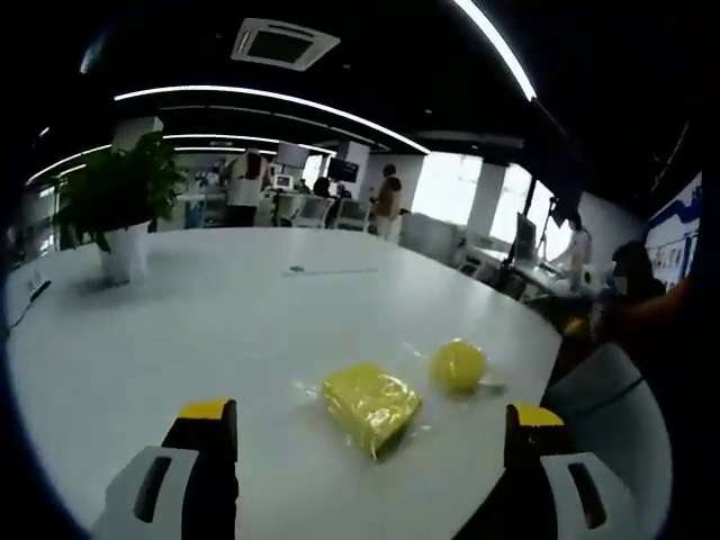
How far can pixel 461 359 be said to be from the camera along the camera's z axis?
31.7 cm

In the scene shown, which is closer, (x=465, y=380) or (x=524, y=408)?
(x=524, y=408)

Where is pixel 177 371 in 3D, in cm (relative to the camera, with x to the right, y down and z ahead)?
(-23.3, 9.4, 20.2)

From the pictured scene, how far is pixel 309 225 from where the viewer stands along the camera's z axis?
8.871ft

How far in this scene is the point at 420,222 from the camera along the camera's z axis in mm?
1623

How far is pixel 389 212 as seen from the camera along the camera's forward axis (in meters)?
3.462

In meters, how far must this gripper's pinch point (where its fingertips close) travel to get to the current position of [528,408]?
0.085

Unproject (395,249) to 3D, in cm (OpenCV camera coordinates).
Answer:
(10.8, -20.1, 108.1)

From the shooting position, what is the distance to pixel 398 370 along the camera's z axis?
32.3cm

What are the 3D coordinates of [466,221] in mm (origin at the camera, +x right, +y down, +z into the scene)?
(1973, -1508, 4566)

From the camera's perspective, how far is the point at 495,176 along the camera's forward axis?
12.956ft

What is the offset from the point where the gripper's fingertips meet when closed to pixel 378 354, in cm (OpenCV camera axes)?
(1.2, 4.1, 22.1)

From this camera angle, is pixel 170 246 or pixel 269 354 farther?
pixel 170 246

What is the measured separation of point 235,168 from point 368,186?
4.798 m

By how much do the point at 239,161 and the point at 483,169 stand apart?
14.695 feet

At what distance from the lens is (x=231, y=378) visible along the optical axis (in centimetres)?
22.9

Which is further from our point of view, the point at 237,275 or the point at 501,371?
the point at 237,275

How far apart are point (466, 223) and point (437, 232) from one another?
3.448 m

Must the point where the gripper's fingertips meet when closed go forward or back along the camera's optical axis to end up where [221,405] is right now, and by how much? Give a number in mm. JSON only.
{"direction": "back", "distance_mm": 37}

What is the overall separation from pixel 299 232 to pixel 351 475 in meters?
0.989

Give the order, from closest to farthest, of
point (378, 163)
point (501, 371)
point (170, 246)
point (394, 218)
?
point (501, 371), point (170, 246), point (394, 218), point (378, 163)

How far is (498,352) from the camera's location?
0.423 m

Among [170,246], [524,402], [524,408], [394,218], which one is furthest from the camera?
[394,218]

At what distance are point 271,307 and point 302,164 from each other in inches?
129.69

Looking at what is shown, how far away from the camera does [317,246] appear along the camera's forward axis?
0.819 meters

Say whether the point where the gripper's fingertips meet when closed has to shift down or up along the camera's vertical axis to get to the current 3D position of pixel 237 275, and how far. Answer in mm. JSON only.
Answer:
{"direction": "up", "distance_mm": 91}

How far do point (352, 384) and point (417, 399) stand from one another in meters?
0.072
